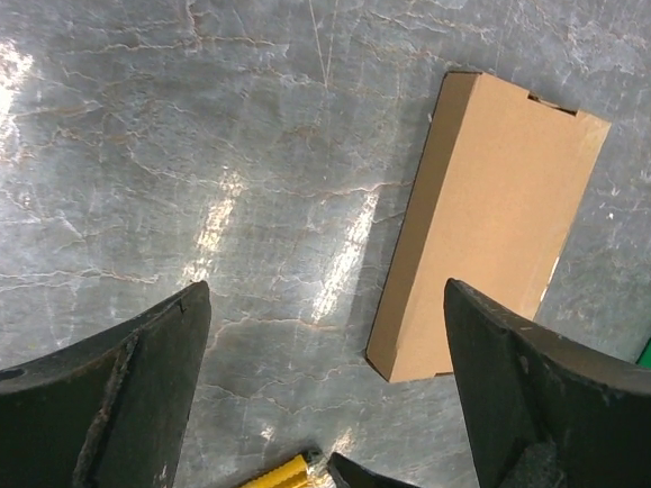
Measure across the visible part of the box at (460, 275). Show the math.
Actual span ≈ 19.8 cm
Opposite edges: (421, 378), (530, 94)
Span in pixels = √((530 − 421)² + (378 − 94)²) = 304 px
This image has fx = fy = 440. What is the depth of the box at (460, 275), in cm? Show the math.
Depth = focal length × actual span ÷ span in pixels = 440 × 19.8 ÷ 304 = 28.7 cm
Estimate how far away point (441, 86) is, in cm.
27.0
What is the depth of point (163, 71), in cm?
19.6
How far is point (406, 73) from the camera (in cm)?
25.6
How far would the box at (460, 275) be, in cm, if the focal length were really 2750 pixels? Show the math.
Depth = focal length × actual span ÷ span in pixels = 2750 × 19.8 ÷ 304 = 179.1 cm
